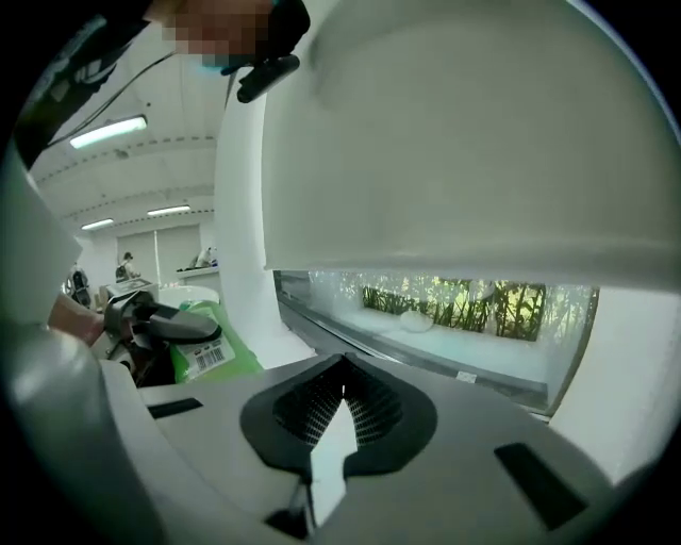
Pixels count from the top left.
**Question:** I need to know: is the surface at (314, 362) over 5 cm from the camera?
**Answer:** yes

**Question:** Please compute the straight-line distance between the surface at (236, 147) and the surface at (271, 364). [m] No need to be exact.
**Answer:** It comes to 0.93 m.

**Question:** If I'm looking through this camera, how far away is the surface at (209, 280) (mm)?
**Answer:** Around 1296 mm.

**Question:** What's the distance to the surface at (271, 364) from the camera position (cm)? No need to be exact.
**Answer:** Close to 58 cm.

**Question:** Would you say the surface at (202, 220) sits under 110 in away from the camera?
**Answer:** no

